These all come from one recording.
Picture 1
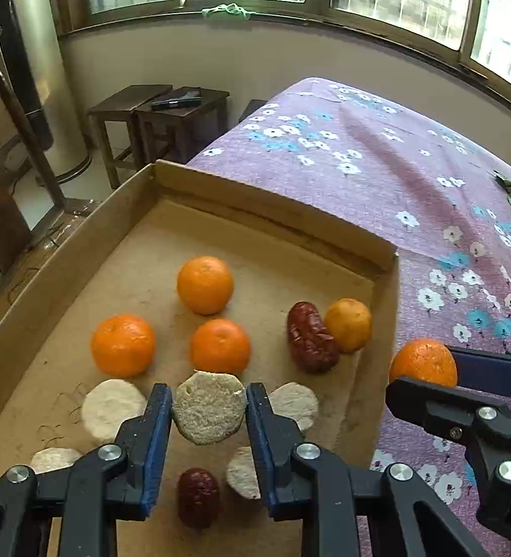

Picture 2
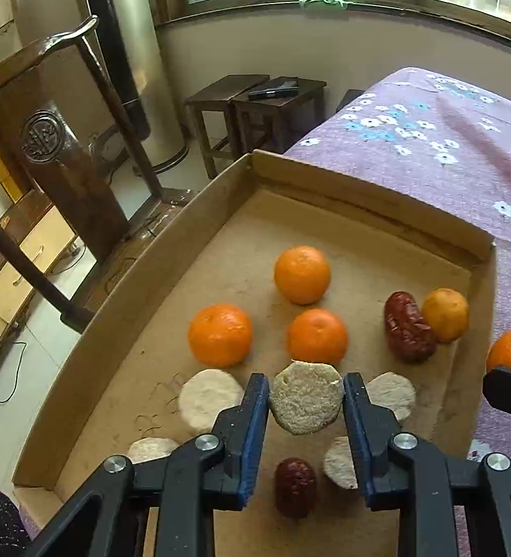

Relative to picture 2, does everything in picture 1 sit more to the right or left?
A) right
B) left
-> B)
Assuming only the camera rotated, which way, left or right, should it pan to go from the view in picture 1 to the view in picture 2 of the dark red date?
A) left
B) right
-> A)
